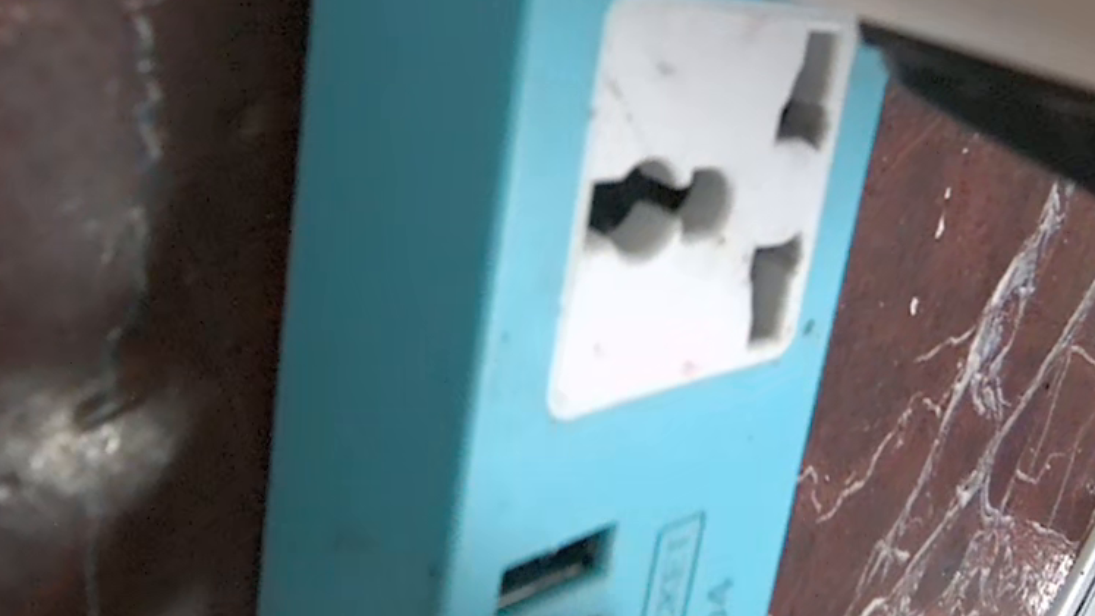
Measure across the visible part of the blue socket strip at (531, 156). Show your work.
Physical span ≈ 5.5 cm
Edges: (301, 136), (865, 186)
Apparent span = √((865 − 301)² + (186 − 136)²) = 566 px
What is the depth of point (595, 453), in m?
0.09
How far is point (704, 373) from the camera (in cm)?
9.4
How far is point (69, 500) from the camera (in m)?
0.09
